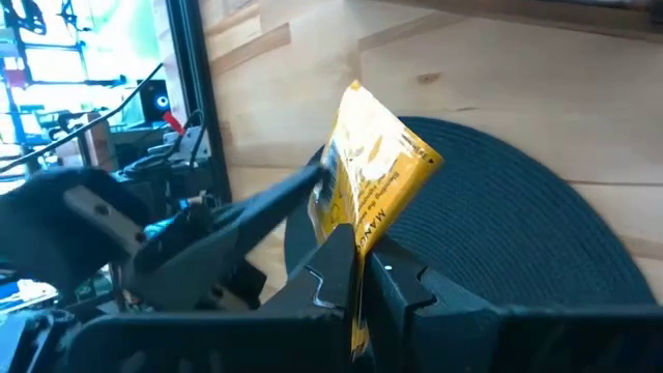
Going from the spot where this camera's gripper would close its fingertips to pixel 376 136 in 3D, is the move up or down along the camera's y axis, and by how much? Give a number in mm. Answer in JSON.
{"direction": "up", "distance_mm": 32}

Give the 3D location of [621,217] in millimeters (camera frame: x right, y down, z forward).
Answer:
(176, 20, 201)

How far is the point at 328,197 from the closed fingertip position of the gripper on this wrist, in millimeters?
19

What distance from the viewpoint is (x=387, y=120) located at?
0.301 ft

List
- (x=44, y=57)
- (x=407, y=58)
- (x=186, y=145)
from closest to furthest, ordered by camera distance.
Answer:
(x=407, y=58)
(x=186, y=145)
(x=44, y=57)

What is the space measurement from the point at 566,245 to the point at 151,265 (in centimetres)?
24.6

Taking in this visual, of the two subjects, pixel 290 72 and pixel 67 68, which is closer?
pixel 290 72

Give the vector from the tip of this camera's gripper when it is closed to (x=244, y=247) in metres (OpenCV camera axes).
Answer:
(-0.043, 0.006, 0.021)

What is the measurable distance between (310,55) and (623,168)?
0.285 meters

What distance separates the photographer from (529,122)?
0.742 ft

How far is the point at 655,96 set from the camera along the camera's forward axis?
0.181m

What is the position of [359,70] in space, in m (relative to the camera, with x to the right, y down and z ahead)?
(0.028, -0.107, 0.318)

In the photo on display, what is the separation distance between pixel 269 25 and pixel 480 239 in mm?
328

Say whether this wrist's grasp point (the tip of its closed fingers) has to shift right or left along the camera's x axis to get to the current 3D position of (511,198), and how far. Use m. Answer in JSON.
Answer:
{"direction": "right", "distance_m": 0.121}

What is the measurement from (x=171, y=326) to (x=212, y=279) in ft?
0.347

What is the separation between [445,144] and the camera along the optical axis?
10.64 inches

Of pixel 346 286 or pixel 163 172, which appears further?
pixel 163 172

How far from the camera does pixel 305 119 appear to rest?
15.22 inches

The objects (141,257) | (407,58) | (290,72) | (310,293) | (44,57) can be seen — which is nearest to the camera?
(310,293)

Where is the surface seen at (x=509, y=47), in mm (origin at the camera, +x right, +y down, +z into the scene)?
(121, -93, 225)

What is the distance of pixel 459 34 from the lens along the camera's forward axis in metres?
0.247

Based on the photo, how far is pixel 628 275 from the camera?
0.203m

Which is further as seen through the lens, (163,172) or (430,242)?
(163,172)

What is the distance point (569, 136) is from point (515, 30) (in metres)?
0.078

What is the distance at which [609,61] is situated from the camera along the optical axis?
0.627 feet

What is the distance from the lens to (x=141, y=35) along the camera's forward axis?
2.956 meters

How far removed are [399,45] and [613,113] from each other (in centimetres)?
15.9
